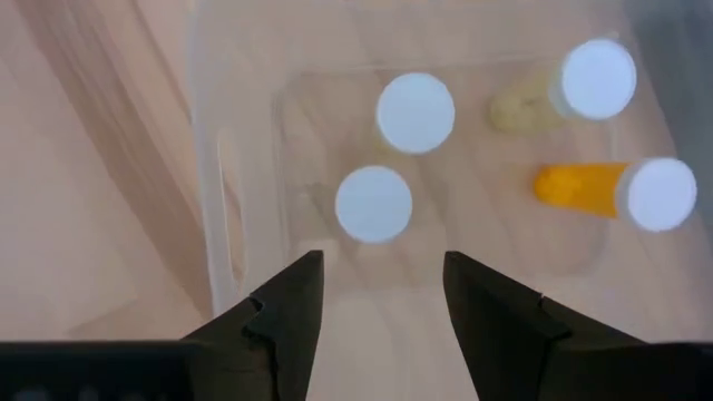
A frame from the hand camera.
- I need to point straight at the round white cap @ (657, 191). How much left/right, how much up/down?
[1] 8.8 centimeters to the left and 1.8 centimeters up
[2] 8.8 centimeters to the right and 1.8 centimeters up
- [2]
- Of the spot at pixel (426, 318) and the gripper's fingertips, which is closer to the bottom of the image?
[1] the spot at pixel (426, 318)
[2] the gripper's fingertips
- [1]
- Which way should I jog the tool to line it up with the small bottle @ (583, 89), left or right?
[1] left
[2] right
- [2]
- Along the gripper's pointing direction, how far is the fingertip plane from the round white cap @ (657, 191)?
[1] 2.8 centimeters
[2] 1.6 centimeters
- [2]
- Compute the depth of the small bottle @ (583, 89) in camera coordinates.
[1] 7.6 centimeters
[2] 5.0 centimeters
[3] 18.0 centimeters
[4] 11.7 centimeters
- [4]
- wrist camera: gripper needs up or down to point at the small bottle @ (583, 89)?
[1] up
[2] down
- [1]
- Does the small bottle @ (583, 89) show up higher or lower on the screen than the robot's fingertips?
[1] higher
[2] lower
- [1]
